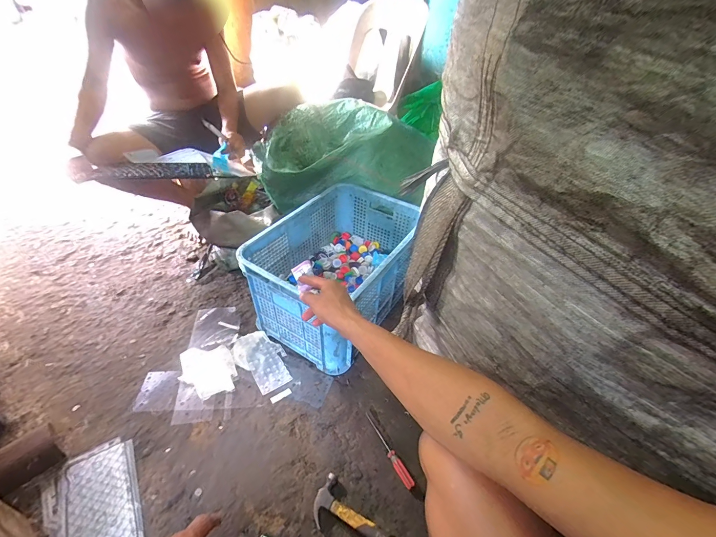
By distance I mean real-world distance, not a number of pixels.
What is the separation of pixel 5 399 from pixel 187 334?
1.399 feet

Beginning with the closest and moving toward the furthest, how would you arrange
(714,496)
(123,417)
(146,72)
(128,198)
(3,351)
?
(714,496) < (123,417) < (3,351) < (146,72) < (128,198)

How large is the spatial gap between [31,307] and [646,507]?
147.0cm

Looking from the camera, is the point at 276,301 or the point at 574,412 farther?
the point at 276,301

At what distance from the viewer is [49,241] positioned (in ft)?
4.112

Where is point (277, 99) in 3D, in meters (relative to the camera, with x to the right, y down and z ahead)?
(-0.307, -0.643, 1.248)

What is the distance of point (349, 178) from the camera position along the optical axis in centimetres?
111.7

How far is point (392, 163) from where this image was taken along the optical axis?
44.40 inches

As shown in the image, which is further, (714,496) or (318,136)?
(318,136)

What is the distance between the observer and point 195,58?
3.676ft

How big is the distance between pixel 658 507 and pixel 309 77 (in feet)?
7.568

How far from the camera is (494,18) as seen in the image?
1.279 feet

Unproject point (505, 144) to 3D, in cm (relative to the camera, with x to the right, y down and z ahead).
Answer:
(18.5, -15.5, 41.1)

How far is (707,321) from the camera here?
0.906ft

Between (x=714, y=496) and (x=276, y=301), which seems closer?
(x=714, y=496)

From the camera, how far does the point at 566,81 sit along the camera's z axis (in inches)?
12.74

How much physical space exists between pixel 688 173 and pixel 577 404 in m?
0.291

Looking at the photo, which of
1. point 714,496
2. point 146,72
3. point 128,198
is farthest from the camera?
point 128,198

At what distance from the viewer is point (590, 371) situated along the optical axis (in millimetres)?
383

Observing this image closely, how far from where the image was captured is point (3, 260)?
1.137 metres

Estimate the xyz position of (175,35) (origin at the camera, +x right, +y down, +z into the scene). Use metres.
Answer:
(-0.575, -0.736, 1.037)

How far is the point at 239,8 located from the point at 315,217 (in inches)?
65.80

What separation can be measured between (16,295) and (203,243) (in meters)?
0.581
